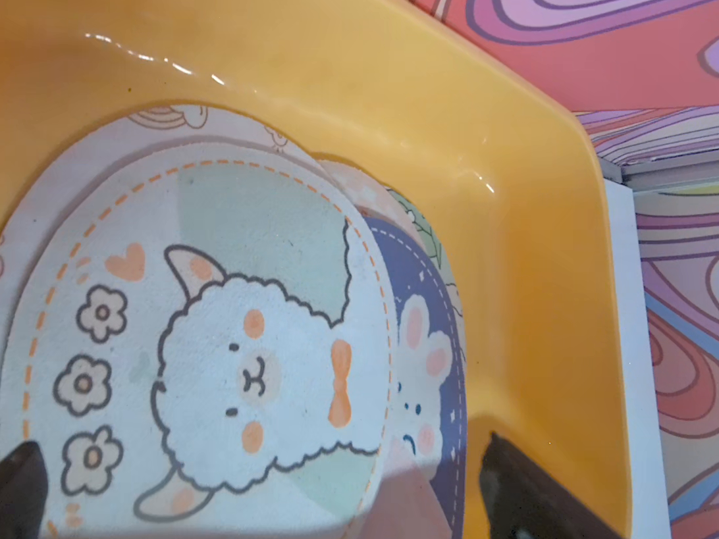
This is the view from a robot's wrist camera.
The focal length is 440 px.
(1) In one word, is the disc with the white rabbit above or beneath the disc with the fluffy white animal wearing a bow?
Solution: Beneath
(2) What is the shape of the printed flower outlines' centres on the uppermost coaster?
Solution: Small and round
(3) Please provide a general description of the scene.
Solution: Several round, coaster-like discs with cartoon prints are stacked loosely inside a glossy yellow-orange container. The uppermost disc shows a fluffy white animal with flowers and a heart, and a dark blue disc with a white rabbit is partly visible beneath it. A surface with colourful, swirling patterns can be seen outside the container, and dark, blurred shapes appear at the lower edge of the photo.
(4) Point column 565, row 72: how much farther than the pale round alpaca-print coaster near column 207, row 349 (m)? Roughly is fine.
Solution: 0.20 m.
